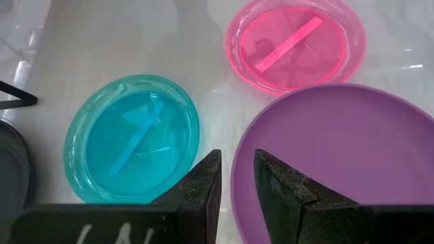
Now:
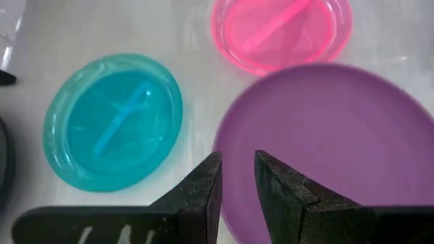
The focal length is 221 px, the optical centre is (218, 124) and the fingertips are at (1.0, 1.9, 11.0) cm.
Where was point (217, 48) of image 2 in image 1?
[232, 69]
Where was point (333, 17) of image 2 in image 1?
[346, 39]
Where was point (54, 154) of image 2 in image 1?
[74, 175]
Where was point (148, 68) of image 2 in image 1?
[165, 88]
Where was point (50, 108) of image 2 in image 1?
[70, 129]
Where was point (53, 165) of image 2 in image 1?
[74, 186]
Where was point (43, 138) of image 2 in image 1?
[63, 159]
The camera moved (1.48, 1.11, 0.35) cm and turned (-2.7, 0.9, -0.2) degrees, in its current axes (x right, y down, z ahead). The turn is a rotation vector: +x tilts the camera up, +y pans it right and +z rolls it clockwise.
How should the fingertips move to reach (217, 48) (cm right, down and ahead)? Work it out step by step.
In image 1: (232, 69)
Lens distortion: small
Without the rotation = (232, 69) rotated by (2.7, -0.9, 0.2) degrees = (229, 58)
Parallax in x = 229 - 217 = 12 px
Pixels from centre = 229 - 218 = 11 px
Depth = (focal length * move right - pixels from centre * move ahead) / parallax = (221 * 1.48 - 11 * 0.35) / 12 = (327.08 - 3.85) / 12 = 323.23 / 12 = 26.9 cm
Right of the camera = (x - centre x) * depth / focal length = (217 - 218) * 26.9 / 221 = -0.1 cm
Down from the camera = (y - centre y) * depth / focal length = (48 - 124) * 26.9 / 221 = -9.3 cm
Offset = (right, down, depth) - fingertips = (-0.1, -9.3, 26.9) - (1.0, 1.9, 11.0) = (-1.1, -11.2, 15.9) cm
Would the fingertips close on that exact spot? no
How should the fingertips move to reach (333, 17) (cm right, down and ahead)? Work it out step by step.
In image 1: (346, 39)
Lens distortion: small
Without the rotation = (346, 39) rotated by (2.7, -0.9, 0.2) degrees = (344, 28)
Parallax in x = 344 - 333 = 11 px
Pixels from centre = 344 - 218 = 126 px
Depth = (focal length * move right - pixels from centre * move ahead) / parallax = (221 * 1.48 - 126 * 0.35) / 11 = (327.08 - 44.1) / 11 = 282.98 / 11 = 25.7 cm
Right of the camera ~ 13.5 cm
Down from the camera ~ -12.6 cm
Offset = (right, down, depth) - fingertips = (13.5, -12.6, 25.7) - (1.0, 1.9, 11.0) = (12.5, -14.5, 14.7) cm
Would the fingertips close on that exact spot? no
